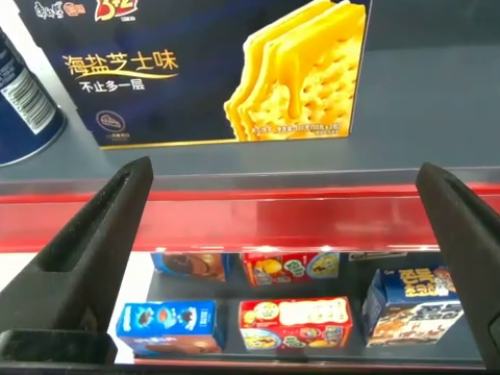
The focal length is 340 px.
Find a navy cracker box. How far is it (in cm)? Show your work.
Position in the image: (186, 72)
Opposite edges: (57, 73), (357, 73)
Span in pixels = 357 − 57 = 300 px
Real span ≈ 16.5 cm
Depth = focal length × real span / span in pixels = 340 × 16.5 / 300 = 18.7 cm
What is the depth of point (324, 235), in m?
0.21
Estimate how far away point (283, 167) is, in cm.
20.1
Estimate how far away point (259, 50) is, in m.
0.16
